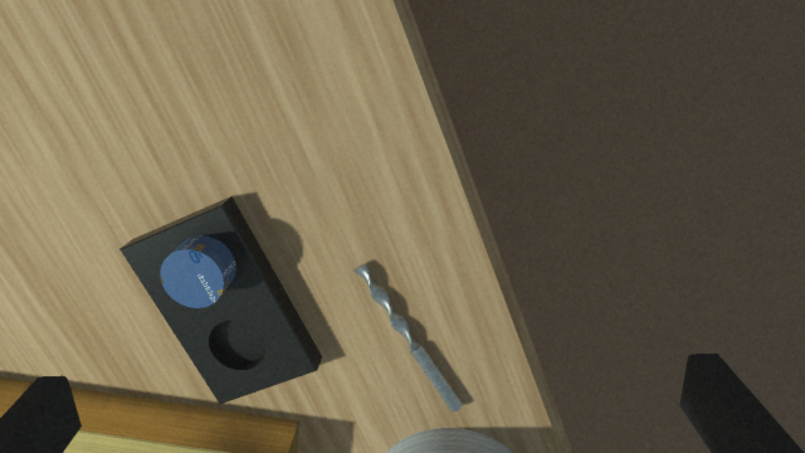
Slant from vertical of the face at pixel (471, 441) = 3 degrees
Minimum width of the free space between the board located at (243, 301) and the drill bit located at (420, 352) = 2.6 cm
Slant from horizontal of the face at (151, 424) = 90 degrees
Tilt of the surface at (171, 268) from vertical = 90 degrees
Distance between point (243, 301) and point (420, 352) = 6.1 cm
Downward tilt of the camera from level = 68 degrees
